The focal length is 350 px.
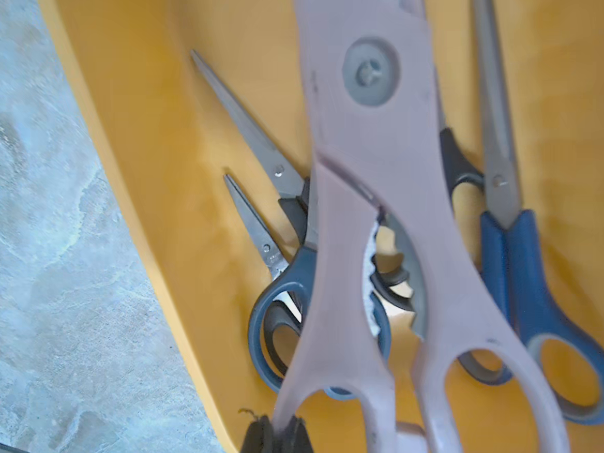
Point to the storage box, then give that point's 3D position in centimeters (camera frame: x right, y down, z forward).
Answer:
[99, 74], at (-6.6, -4.6, 11.0)

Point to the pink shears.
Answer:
(378, 139)

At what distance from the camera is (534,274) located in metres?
0.14

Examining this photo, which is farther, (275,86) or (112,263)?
(112,263)

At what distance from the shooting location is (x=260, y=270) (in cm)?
18.4

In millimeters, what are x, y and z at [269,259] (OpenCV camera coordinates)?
(-18, 17, 181)

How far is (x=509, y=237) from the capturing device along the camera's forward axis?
149 mm

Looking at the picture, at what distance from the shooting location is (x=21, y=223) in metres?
0.19

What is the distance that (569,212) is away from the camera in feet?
0.48

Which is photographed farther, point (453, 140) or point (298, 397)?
point (453, 140)

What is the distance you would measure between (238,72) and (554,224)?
5.93 inches

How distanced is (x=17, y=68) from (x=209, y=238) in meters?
0.12

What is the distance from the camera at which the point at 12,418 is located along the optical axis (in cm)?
23.7

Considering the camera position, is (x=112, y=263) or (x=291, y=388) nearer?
(x=291, y=388)

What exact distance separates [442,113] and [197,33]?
112 millimetres

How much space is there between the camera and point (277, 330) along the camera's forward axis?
0.596 ft

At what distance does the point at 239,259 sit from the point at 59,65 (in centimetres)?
12.4

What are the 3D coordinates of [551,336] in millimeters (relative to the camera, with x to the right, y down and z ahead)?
(95, 40, 137)

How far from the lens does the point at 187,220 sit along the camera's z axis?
0.475 ft
